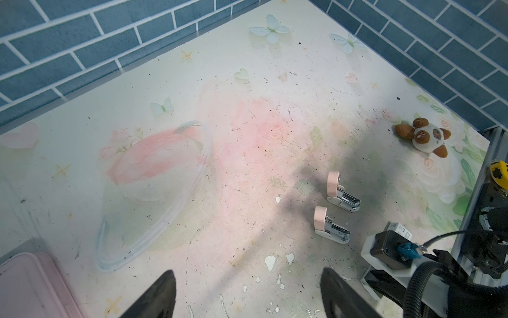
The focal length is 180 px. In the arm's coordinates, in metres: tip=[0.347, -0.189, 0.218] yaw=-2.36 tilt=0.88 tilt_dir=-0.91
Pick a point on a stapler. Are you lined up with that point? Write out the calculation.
Stapler: pixel (339, 198)
Going straight down, the gripper lands at: (226, 262)
Error right in the picture: about 0.200 m
Error up in the picture: about 0.096 m
Picture right, in the arm's axes = (cos(yaw), sin(yaw)) = (cos(-2.36), sin(-2.36)) = (-0.710, -0.704)
Picture up, in the arm's axes = (-sin(yaw), cos(yaw)) = (0.704, -0.710)
Move = error right * picture right + error up * picture up = 0.200 * (-0.710, -0.704) + 0.096 * (0.704, -0.710) = (-0.074, -0.209) m
Target = tip + move = (0.347, -0.189) + (-0.074, -0.209) = (0.273, -0.398) m
Length of the move = sqrt((-0.074)^2 + (-0.209)^2) = 0.222 m
Lined up (within 0.02 m)? 0.222 >= 0.02, so no
